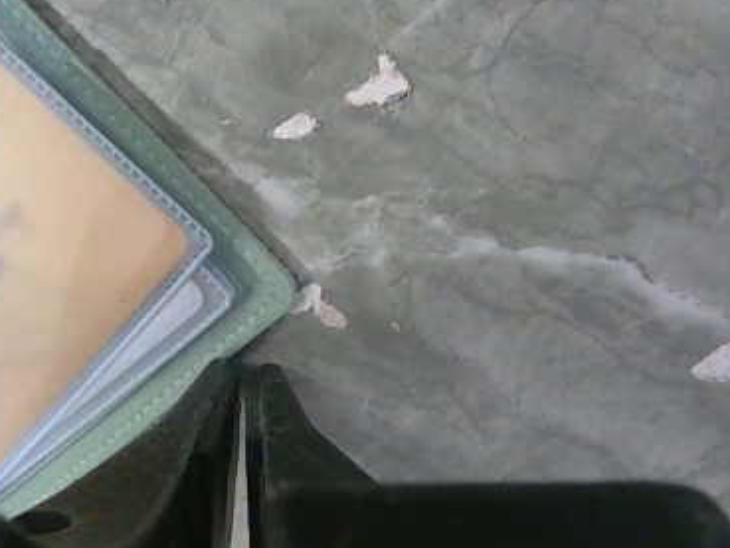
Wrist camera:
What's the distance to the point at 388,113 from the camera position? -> Roughly 13.1 centimetres.
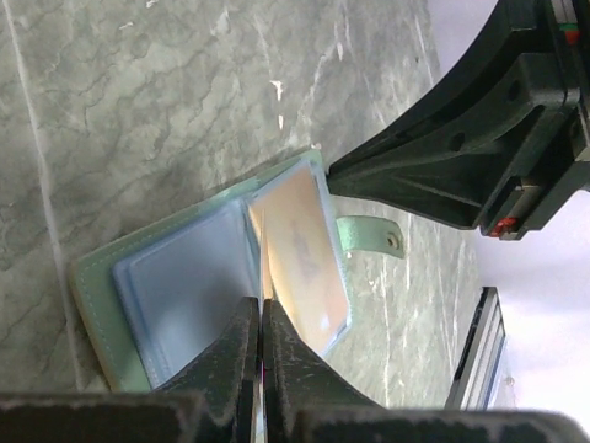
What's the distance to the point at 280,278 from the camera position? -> Roughly 21.5 centimetres.
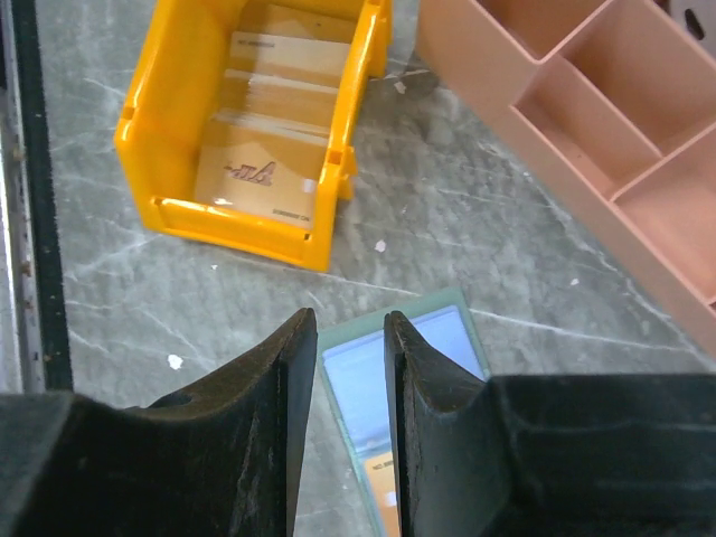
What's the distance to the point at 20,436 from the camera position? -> Roughly 3.2 centimetres.
